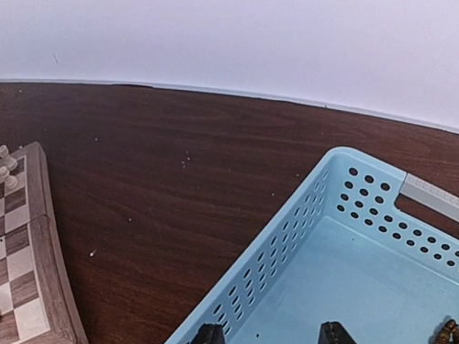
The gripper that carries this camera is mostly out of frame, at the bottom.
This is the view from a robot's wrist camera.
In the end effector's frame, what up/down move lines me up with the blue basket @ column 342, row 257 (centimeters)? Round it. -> Shift 9 centimeters down.
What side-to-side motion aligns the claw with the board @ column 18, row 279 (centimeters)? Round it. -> Approximately 23 centimeters to the left.
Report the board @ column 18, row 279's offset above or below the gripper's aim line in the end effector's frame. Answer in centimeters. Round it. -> The gripper should go 9 centimeters down.
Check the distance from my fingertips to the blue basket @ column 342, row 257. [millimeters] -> 191 millimeters in a straight line.
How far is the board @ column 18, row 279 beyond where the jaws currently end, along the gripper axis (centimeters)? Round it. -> 9 centimeters in the pointing direction.
